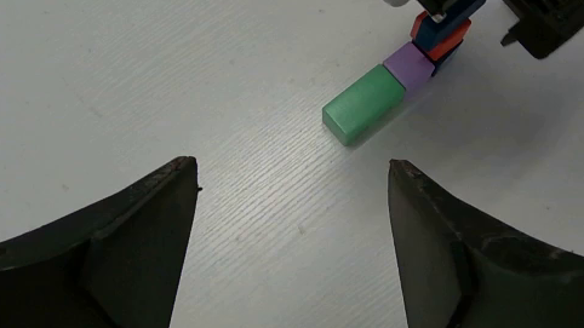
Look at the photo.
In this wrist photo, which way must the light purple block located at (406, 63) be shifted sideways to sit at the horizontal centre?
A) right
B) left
B
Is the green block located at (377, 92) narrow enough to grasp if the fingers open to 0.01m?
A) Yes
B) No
B
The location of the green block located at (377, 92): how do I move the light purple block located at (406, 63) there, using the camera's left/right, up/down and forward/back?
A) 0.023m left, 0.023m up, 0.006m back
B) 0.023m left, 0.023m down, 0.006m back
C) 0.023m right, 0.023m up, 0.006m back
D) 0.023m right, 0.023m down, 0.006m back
B
